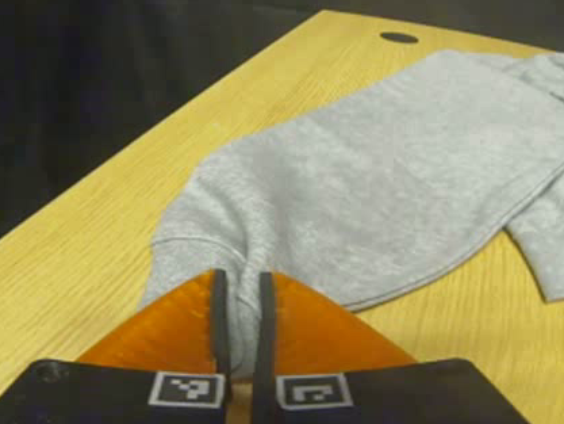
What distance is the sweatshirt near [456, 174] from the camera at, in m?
0.264

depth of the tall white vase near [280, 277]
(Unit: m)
Not visible

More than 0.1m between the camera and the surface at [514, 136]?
Yes

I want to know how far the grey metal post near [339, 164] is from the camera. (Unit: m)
No grey metal post in this image

